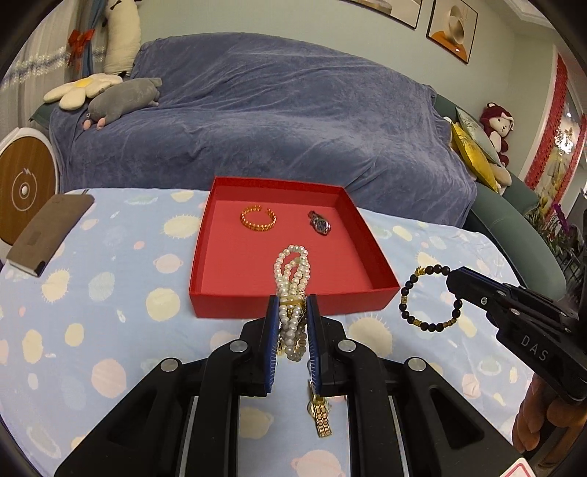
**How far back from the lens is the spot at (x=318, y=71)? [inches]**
38.3

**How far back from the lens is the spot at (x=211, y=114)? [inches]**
33.3

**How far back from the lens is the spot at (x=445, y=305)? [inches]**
12.4

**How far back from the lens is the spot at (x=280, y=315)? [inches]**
4.7

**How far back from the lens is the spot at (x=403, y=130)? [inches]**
42.4

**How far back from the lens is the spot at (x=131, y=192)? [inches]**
14.4

